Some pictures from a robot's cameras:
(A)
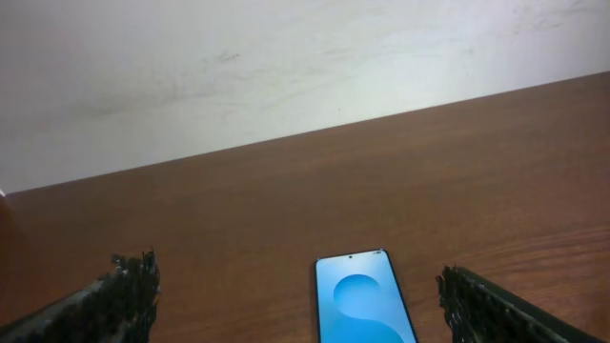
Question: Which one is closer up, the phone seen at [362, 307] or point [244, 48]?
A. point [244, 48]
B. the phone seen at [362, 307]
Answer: B. the phone seen at [362, 307]

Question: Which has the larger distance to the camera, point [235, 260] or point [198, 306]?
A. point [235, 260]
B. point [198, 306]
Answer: A. point [235, 260]

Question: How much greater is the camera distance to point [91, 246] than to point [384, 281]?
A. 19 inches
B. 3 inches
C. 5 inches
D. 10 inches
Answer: C. 5 inches

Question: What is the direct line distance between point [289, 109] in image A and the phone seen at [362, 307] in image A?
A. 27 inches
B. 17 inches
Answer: B. 17 inches

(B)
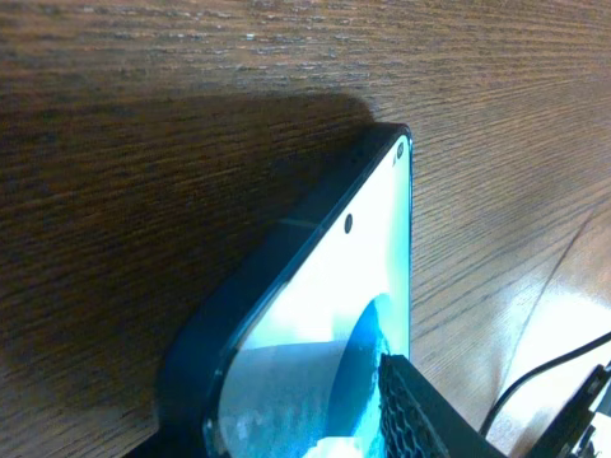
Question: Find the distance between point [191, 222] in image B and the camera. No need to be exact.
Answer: 3 inches

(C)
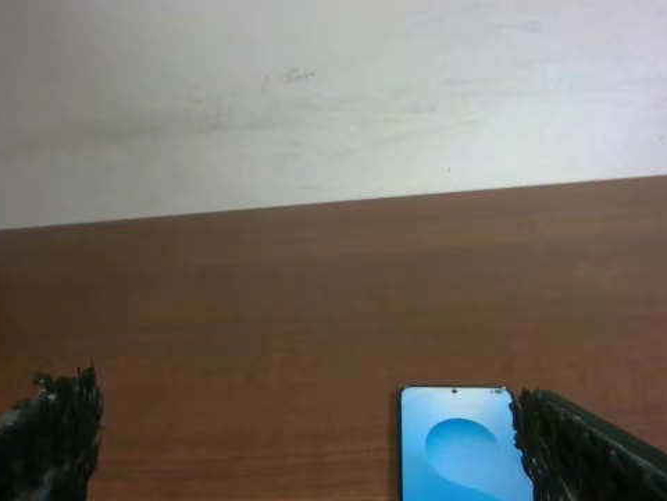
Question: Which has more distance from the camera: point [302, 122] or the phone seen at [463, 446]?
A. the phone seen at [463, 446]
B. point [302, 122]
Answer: B. point [302, 122]

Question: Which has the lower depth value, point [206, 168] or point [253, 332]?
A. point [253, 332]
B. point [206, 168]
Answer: A. point [253, 332]

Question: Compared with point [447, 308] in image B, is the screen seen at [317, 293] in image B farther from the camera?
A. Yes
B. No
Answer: B. No

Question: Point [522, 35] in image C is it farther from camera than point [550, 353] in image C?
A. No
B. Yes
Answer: B. Yes

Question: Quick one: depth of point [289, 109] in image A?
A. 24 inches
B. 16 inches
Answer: A. 24 inches

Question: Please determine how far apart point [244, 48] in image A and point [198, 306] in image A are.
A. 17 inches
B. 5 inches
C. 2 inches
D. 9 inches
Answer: A. 17 inches

